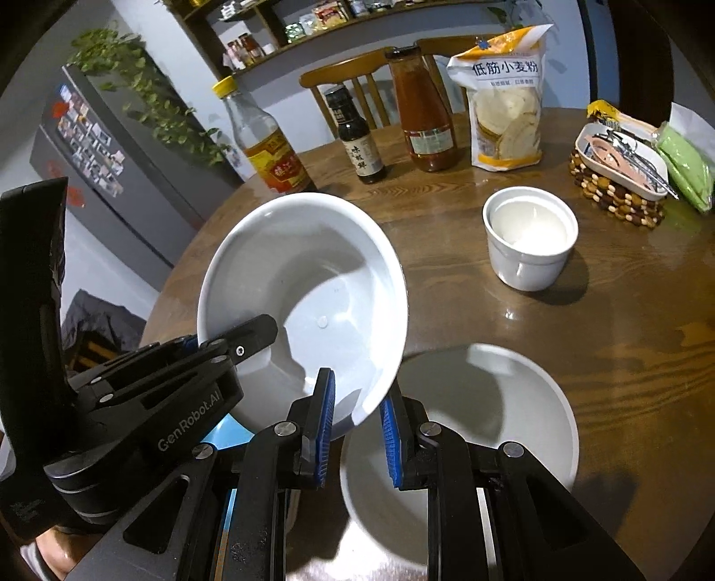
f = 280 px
Say how far point (549, 363) is from point (558, 456). In metres, please. Just the number.
Answer: 0.090
which is nearer, point (511, 420) or point (549, 363)
Answer: point (511, 420)
I'm wondering how far point (511, 420) is from point (506, 406). In metres, please. Just the number.
Answer: 0.012
Which is the more distant of point (558, 456) and point (536, 439)?
Answer: point (536, 439)
